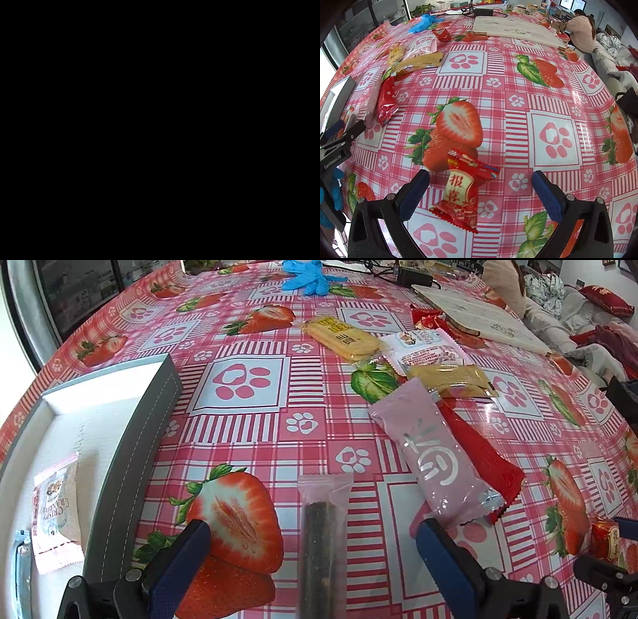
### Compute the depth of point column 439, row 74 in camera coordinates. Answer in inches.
Around 6.2 inches.

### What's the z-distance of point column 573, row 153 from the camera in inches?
4.5 inches, roughly.

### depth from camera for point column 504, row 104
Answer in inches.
It's 5.5 inches away.

